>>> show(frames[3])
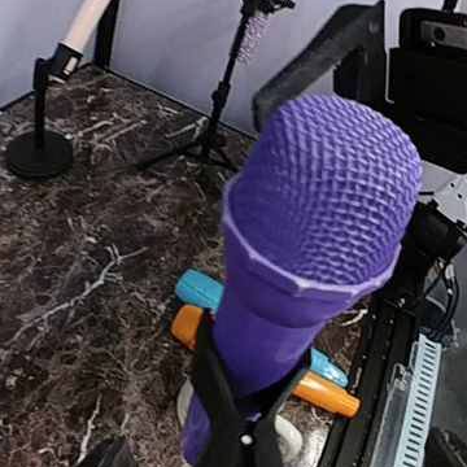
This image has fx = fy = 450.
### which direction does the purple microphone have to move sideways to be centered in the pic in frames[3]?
left

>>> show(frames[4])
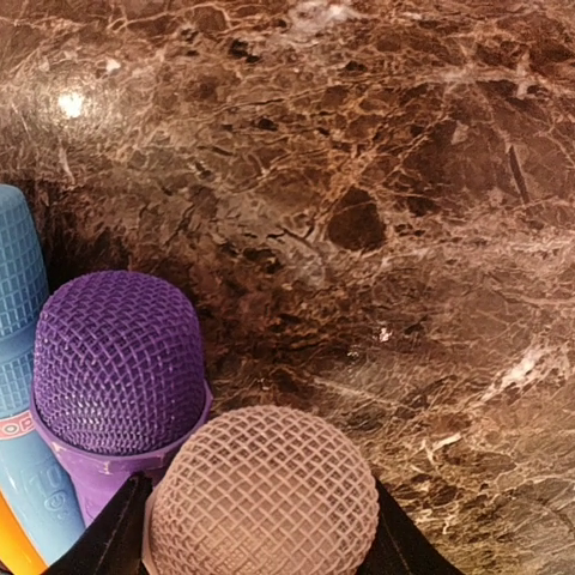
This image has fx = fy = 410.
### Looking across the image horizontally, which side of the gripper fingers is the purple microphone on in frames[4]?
left

